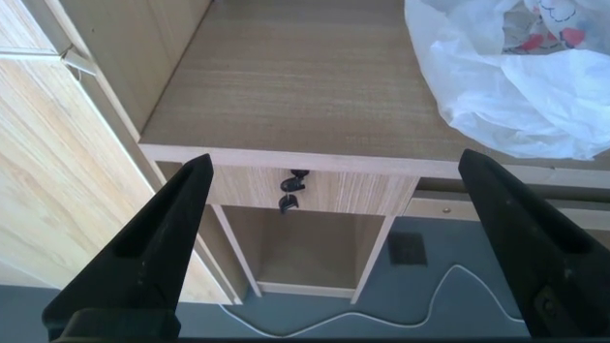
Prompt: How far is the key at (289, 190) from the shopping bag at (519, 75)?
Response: My estimate is 23.8 cm.

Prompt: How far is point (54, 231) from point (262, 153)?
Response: My estimate is 39.2 cm.

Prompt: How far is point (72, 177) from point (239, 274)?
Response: My estimate is 46.3 cm.

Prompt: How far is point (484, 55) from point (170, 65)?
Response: My estimate is 32.9 cm.

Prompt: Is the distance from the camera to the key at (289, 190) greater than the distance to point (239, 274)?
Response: No.

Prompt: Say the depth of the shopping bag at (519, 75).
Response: Roughly 26.0 cm from the viewpoint.

